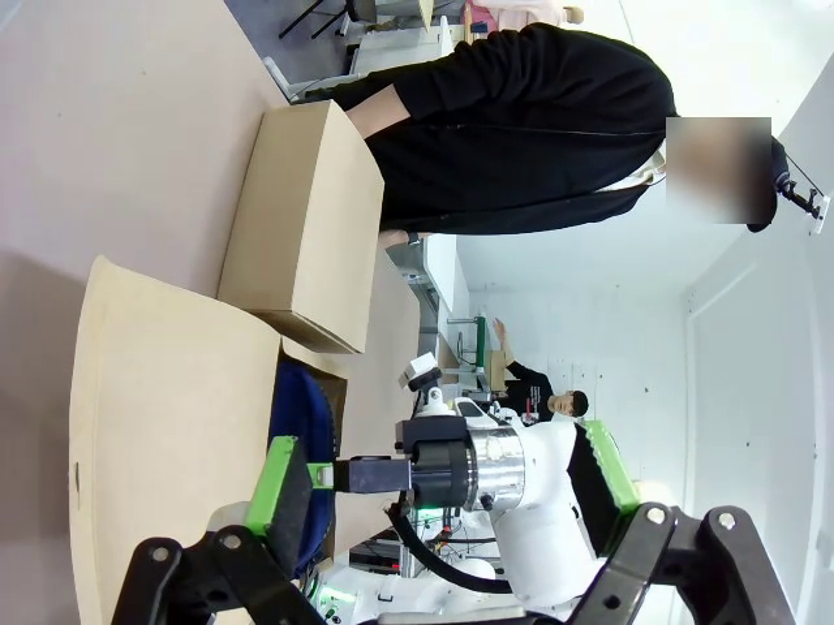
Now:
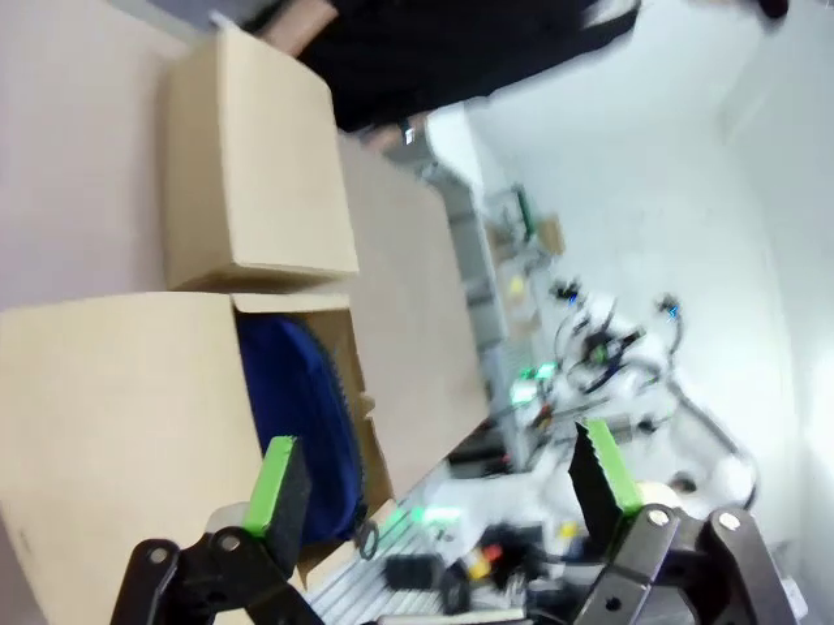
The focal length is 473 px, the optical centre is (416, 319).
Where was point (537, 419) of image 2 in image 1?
[435, 540]
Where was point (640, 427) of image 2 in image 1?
hidden
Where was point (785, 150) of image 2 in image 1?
[736, 345]
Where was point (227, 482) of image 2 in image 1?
[235, 490]
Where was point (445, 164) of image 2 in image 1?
[428, 278]
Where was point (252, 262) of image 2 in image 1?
[300, 314]
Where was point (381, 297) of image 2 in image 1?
[354, 380]
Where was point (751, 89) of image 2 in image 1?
[720, 282]
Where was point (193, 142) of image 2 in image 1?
[280, 192]
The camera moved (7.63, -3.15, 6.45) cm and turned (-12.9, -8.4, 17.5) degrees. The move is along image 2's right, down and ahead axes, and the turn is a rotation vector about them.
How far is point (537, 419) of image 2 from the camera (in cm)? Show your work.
Same point in image 1: (435, 540)
Lens distortion: too large to triangulate
Depth ≈ 215.5 cm
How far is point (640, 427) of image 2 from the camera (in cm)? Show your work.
Same point in image 1: hidden, so can't triangulate
Depth ≈ 218.1 cm
